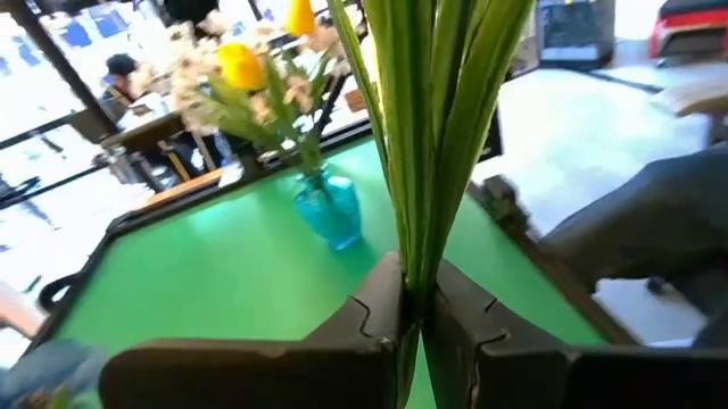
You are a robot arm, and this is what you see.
* **farther item, the spot at pixel column 551, row 285 vs the spot at pixel column 76, row 80:** the spot at pixel column 76, row 80
* **depth of the spot at pixel column 677, row 19:** 2207mm
* **the spot at pixel column 453, row 188 depth from viewpoint:** 82mm
